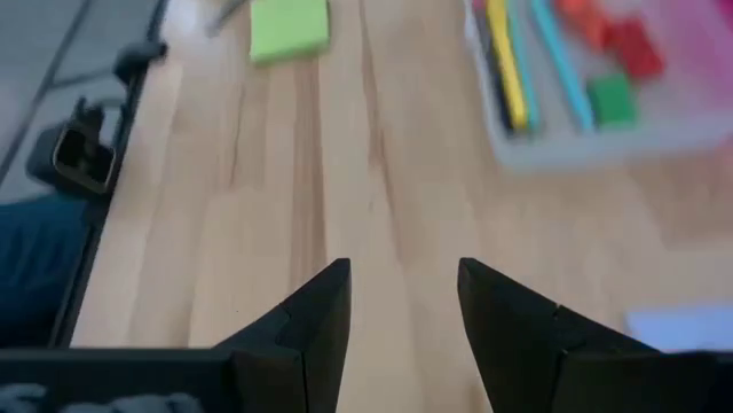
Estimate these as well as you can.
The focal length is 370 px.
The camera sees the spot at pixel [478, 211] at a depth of 9.1 inches.
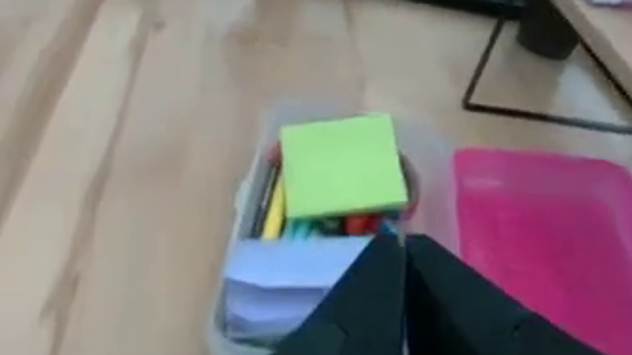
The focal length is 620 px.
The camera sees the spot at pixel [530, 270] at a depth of 16.1 inches.
